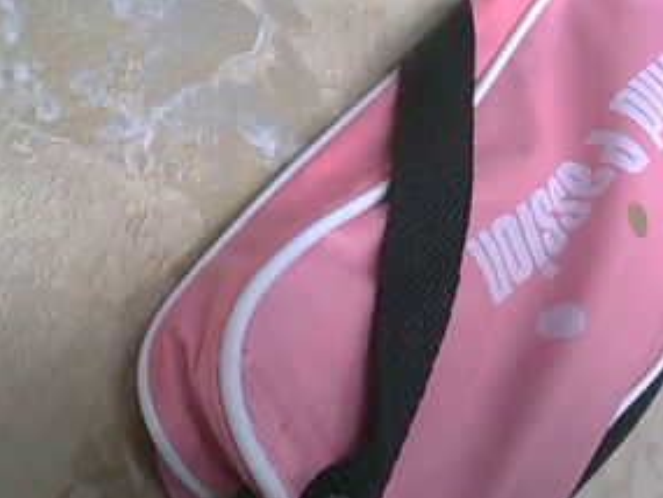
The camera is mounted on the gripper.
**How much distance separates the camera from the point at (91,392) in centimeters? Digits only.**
14.6

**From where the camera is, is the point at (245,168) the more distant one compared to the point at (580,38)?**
no

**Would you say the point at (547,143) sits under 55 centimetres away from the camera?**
yes

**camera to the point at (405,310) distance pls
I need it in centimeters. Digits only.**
16.9

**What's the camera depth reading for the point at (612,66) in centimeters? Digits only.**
24.5

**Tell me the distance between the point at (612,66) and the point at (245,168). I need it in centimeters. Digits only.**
11.6

